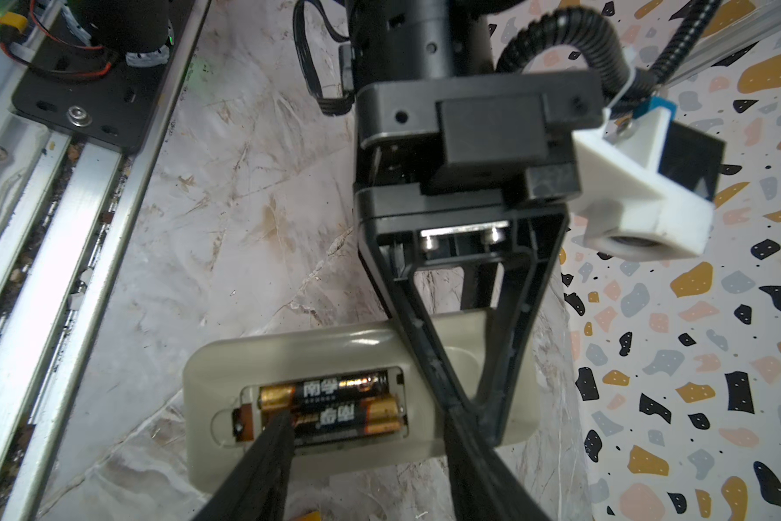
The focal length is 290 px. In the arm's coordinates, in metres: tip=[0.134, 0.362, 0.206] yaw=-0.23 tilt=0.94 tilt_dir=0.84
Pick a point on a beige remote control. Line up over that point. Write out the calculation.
Beige remote control: pixel (321, 352)
Where the gripper would land: (355, 421)
Gap right in the image ≈ -0.011 m
Gap up in the image ≈ 0.022 m
Image right, in the arm's axes = (cos(yaw), sin(yaw)) = (cos(-0.23), sin(-0.23)) = (0.974, -0.228)
Image up, in the arm's axes = (-sin(yaw), cos(yaw)) = (0.228, 0.974)
Move = gap right × image right + gap up × image up = -0.011 × (0.974, -0.228) + 0.022 × (0.228, 0.974) = (-0.006, 0.024) m
New position = tip + move = (0.134, 0.362) + (-0.006, 0.024) = (0.128, 0.386) m
Length of the move = √((-0.006)² + 0.024²) = 0.025 m
Lined up before the move (within 0.02 m)? 0.025 ≥ 0.02, so no
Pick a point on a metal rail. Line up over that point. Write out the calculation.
Metal rail: pixel (55, 229)
Where the gripper would land: (355, 421)
Gap right in the image ≈ -0.134 m
Gap up in the image ≈ 0.102 m
Image right, in the arm's axes = (cos(yaw), sin(yaw)) = (cos(-0.23), sin(-0.23)) = (0.974, -0.228)
Image up, in the arm's axes = (-sin(yaw), cos(yaw)) = (0.228, 0.974)
Move = gap right × image right + gap up × image up = -0.134 × (0.974, -0.228) + 0.102 × (0.228, 0.974) = (-0.107, 0.130) m
New position = tip + move = (0.134, 0.362) + (-0.107, 0.130) = (0.027, 0.492) m
Length of the move = √((-0.107)² + 0.130²) = 0.168 m
Lined up before the move (within 0.02 m)? 0.168 ≥ 0.02, so no
